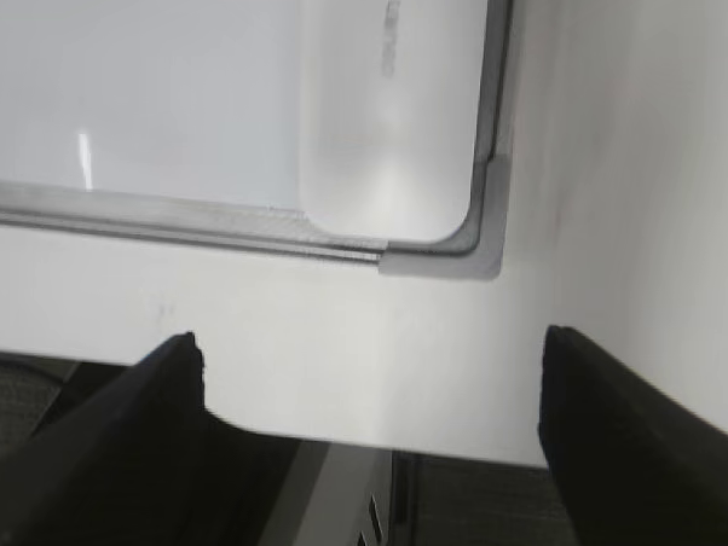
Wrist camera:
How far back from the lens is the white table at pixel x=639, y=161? 8.9 inches.
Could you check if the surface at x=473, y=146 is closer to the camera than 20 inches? Yep.
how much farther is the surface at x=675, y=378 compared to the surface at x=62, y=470 6.7 inches.
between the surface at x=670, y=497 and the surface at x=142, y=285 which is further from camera The surface at x=142, y=285.
